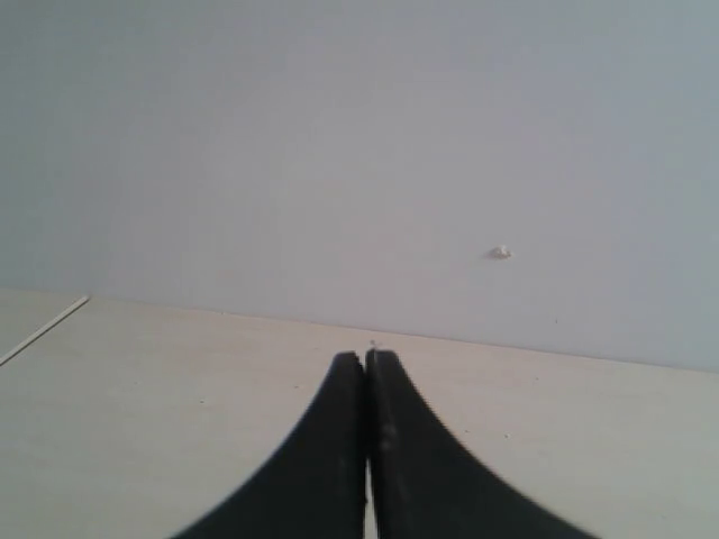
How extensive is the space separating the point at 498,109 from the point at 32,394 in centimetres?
53.3

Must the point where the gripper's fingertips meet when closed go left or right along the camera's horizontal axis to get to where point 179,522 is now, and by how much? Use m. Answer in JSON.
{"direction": "left", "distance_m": 0.126}

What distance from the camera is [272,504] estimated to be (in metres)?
0.066

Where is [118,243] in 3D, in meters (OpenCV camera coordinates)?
(-0.293, -0.002, 0.682)

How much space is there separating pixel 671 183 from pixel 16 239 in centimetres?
76.8

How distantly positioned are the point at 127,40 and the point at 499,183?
16.79 inches

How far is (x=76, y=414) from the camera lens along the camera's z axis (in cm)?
49.2

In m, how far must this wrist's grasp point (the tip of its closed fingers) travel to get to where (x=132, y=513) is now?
0.353

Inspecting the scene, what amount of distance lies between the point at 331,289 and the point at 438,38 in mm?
311

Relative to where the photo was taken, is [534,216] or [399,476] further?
[534,216]

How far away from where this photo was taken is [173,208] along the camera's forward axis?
2.157ft

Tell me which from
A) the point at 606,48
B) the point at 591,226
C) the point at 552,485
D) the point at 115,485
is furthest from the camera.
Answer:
the point at 591,226

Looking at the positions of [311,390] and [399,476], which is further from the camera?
[311,390]

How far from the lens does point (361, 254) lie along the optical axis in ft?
2.168

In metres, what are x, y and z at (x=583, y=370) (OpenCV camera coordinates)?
(0.270, 0.150, 0.665)

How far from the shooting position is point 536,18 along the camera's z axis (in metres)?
0.548

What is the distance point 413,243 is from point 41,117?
44.6 centimetres

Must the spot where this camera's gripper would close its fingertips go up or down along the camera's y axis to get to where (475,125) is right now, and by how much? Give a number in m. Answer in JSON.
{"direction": "up", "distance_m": 0.159}

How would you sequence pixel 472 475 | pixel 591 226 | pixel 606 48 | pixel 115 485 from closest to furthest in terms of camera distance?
pixel 472 475, pixel 115 485, pixel 606 48, pixel 591 226

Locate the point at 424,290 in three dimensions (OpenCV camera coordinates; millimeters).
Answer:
(81, 56, 673)

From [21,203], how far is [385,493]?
733 millimetres

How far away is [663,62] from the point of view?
0.556 metres

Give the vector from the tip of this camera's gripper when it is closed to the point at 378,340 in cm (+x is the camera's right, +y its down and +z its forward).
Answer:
(2.4, 8.8, 56.4)

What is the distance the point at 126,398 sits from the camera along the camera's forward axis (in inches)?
20.59

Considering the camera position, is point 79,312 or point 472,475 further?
point 79,312

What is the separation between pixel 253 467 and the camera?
448 millimetres

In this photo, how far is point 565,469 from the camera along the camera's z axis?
0.484 m
